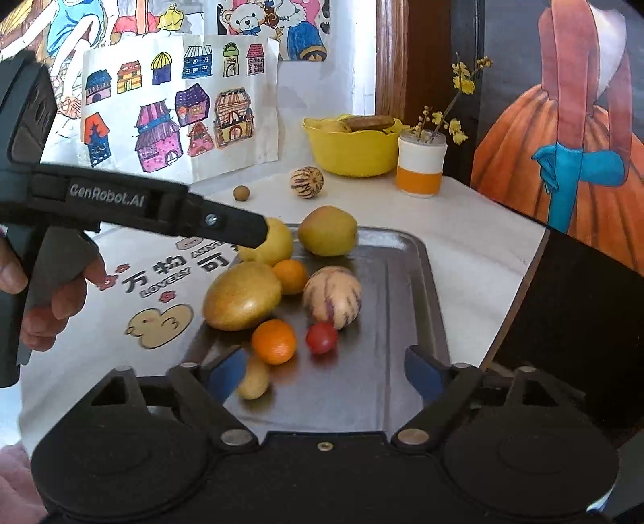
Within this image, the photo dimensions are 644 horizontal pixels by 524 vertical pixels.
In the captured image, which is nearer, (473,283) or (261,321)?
(261,321)

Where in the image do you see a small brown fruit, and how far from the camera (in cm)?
(240,192), 46.5 cm

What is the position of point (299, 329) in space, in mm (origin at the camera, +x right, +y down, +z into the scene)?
(-22, 43, 250)

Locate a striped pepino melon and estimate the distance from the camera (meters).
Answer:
[333, 296], 0.227 meters

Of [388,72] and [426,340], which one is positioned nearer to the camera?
[426,340]

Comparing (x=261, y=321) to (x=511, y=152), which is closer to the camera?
(x=261, y=321)

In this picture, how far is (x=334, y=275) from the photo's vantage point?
23.6 centimetres

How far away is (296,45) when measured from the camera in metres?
0.46

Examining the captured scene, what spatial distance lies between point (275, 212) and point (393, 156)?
0.25 metres

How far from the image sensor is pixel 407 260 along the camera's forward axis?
32.6 centimetres

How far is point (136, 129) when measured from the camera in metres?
0.35

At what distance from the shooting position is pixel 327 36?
1.609 feet

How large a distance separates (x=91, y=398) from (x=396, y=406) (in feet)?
0.58

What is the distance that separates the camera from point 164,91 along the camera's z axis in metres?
0.35

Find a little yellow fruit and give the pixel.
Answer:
(254, 379)

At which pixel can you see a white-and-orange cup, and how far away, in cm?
(421, 167), 45.0 cm

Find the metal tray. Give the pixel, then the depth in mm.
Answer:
(407, 282), 296 mm

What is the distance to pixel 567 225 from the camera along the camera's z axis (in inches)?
22.61

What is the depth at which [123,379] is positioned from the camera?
0.236ft

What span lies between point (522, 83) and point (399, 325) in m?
0.69

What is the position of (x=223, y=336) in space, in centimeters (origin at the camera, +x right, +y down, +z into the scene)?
(-8.6, 4.9, 24.2)

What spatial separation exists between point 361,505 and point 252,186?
549mm

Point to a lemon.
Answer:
[272, 242]
